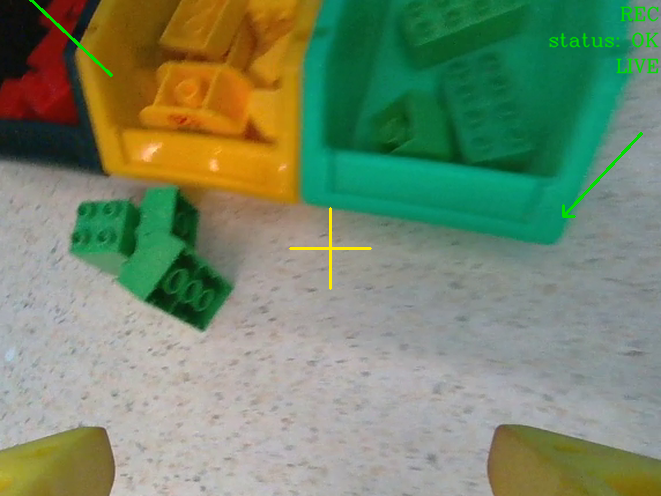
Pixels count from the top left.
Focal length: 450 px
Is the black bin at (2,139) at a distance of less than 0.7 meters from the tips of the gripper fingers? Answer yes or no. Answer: yes
